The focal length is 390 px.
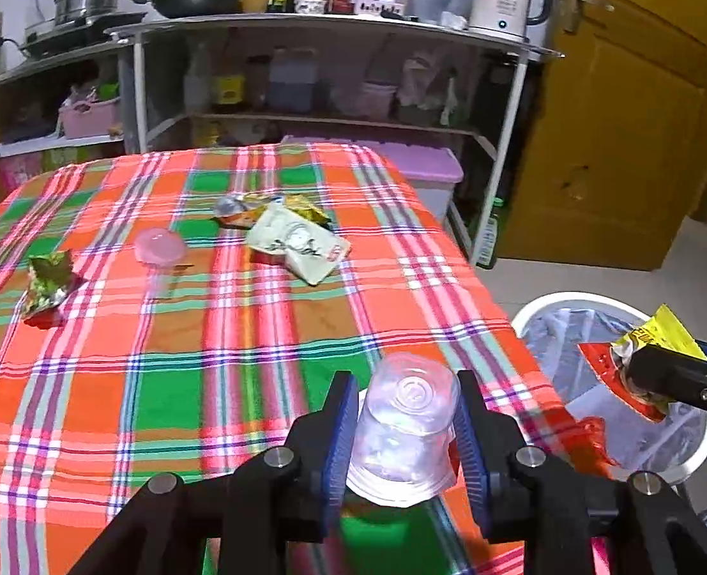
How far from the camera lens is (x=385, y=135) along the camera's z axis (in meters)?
1.218

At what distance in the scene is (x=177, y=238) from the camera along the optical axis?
284mm

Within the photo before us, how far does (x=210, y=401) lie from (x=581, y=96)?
3.997 feet

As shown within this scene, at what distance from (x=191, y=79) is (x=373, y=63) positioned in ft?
2.023

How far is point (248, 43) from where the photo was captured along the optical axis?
3.477 feet

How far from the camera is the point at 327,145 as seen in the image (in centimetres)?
54.6

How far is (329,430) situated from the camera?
92mm

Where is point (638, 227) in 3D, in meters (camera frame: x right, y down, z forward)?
(1.087, -0.232, 1.204)

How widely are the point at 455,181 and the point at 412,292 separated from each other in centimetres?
82.9

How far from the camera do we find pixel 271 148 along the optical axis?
527mm

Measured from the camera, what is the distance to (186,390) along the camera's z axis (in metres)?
0.220

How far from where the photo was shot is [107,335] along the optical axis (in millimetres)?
244

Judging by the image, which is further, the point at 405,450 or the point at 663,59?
the point at 663,59

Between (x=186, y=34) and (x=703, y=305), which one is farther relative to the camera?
(x=703, y=305)

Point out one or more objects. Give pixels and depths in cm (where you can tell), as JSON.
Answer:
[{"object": "white bin", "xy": [603, 319], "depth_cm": 39.2}, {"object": "yellow door", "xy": [635, 89], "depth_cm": 88.6}, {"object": "clear plastic cup", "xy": [405, 434]}, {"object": "green wrapper", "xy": [48, 277]}, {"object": "plaid tablecloth", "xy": [92, 376], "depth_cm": 21.4}, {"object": "pink-tinted cup", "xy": [159, 248], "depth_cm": 28.1}]

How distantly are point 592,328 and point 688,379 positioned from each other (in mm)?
336

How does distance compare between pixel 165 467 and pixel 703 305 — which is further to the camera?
pixel 703 305

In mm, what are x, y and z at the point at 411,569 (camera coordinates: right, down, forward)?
(22, 129, 144)
